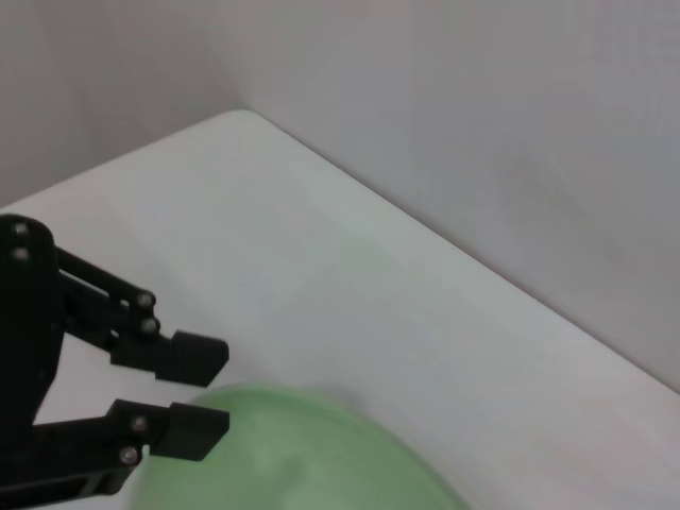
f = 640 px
Q: I need to know which is nearer the camera, point <400, 342> or point <633, 166>.
A: Point <633, 166>
Q: If I'm looking through this camera, how far away is point <558, 89> in cm?
A: Around 35.7 cm
Q: Which one is closer up, point <440, 179> or point <616, 250>?
A: Point <616, 250>
Q: Report the point-to-point distance between point <558, 89> and point <616, 250>. Measure in cm.
A: Around 10.5 cm
Q: Along the optical axis, what's the offset from point <503, 425> to point <338, 193> in cm?
A: Around 17.1 cm
